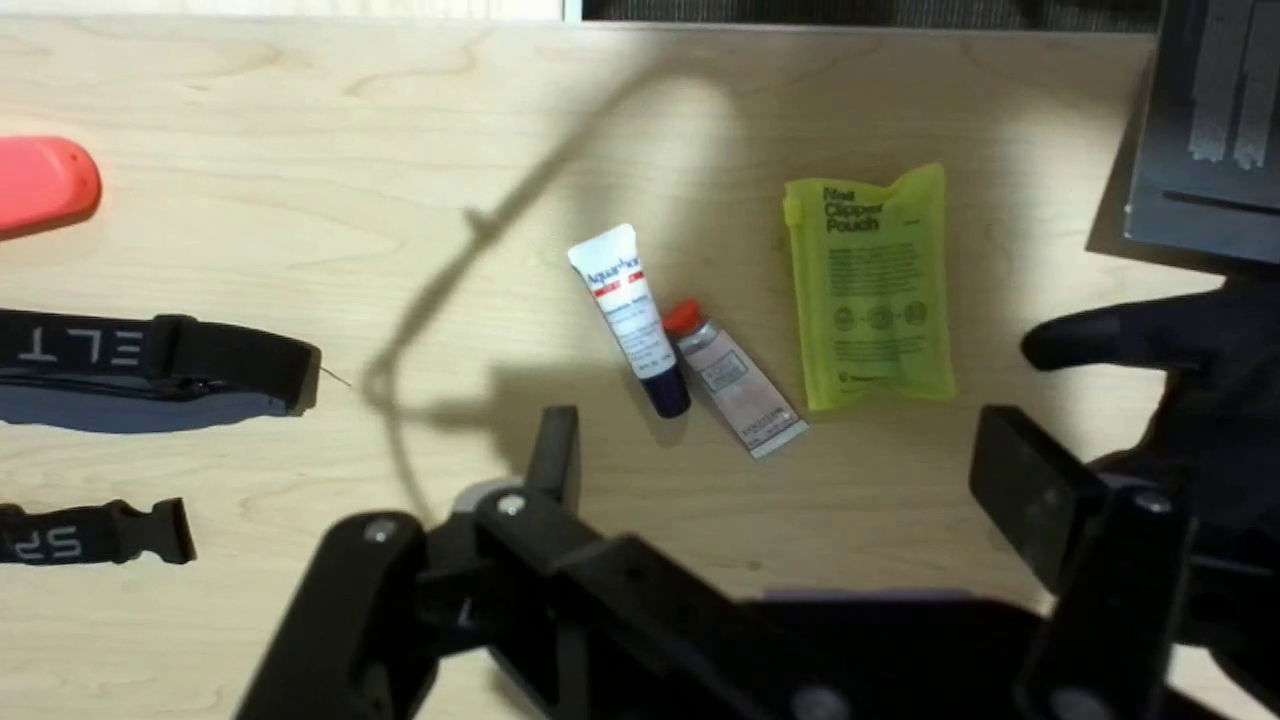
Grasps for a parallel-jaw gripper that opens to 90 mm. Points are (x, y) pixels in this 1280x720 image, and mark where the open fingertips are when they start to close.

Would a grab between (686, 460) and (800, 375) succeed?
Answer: No

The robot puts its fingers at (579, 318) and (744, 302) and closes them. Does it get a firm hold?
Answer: Yes

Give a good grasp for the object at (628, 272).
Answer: [[617, 387], [730, 295]]

